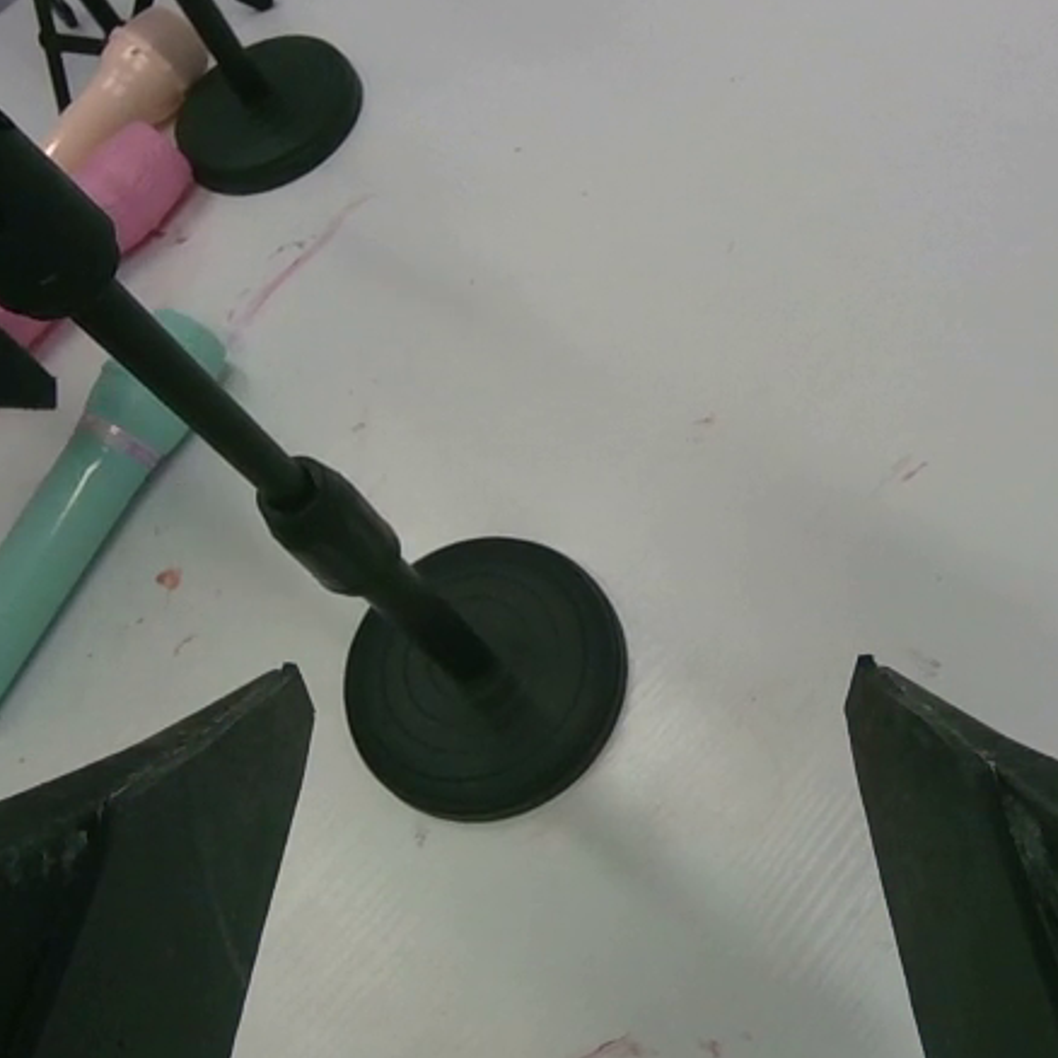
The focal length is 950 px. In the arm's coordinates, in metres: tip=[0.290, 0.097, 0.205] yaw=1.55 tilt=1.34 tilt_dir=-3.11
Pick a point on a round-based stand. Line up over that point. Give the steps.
Round-based stand: pixel (484, 677)
Spot straight below the gripper: (712, 874)
Offset right in the image ≈ -0.079 m
Offset up in the image ≈ 0.070 m
Image right, in the arm's axes = (cos(yaw), sin(yaw)) = (cos(1.55), sin(1.55)) = (0.021, 1.000)
Image up, in the arm's axes = (-sin(yaw), cos(yaw)) = (-1.000, 0.021)
Move = offset right × image right + offset up × image up = -0.079 × (0.021, 1.000) + 0.070 × (-1.000, 0.021) = (-0.072, -0.078) m
Goal = tip + move = (0.290, 0.097) + (-0.072, -0.078) = (0.218, 0.019) m
Distance to move = √((-0.072)² + (-0.078)²) = 0.106 m
Lined up already (within 0.02 m)? 0.106 ≥ 0.02, so no
